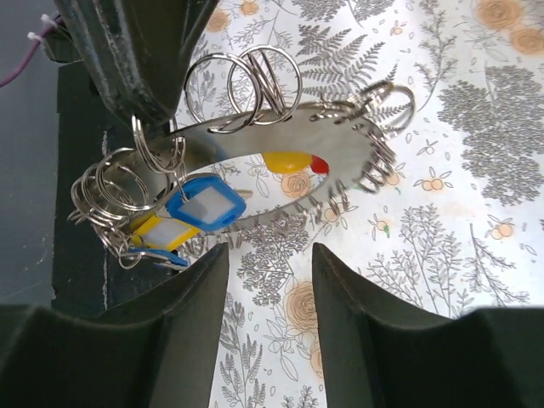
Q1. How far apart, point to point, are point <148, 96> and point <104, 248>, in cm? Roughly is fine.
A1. 27 centimetres or so.

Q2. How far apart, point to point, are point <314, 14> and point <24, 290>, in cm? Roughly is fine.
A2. 40 centimetres or so.

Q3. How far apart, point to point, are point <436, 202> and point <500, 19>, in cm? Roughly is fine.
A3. 20 centimetres or so.

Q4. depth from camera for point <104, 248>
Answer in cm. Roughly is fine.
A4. That's 31 centimetres.

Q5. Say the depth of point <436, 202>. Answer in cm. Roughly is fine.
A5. It's 27 centimetres away.

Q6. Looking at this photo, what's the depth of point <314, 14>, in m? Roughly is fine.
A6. Its depth is about 0.35 metres.

